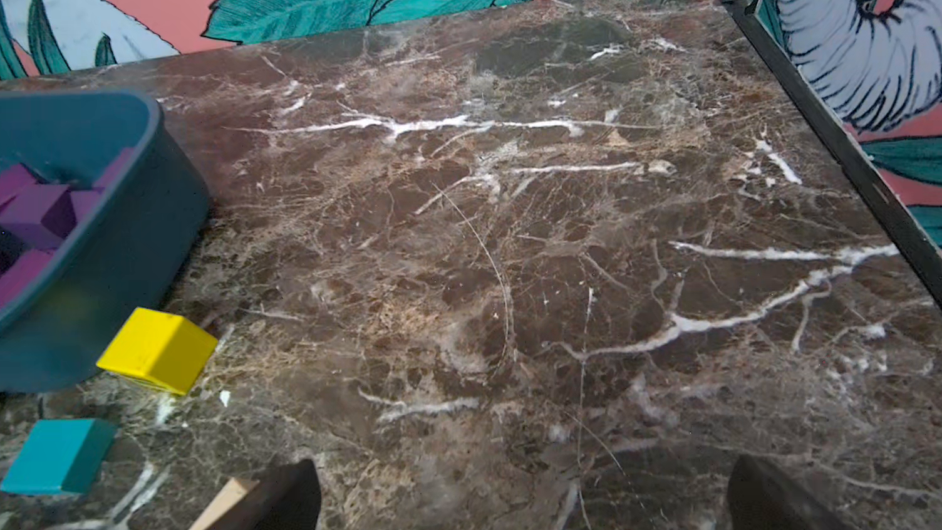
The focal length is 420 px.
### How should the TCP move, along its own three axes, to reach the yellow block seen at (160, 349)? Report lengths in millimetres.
170 mm to the left, 42 mm down, 95 mm forward

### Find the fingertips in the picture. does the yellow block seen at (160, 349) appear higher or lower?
Higher

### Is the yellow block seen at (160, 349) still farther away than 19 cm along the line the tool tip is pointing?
No

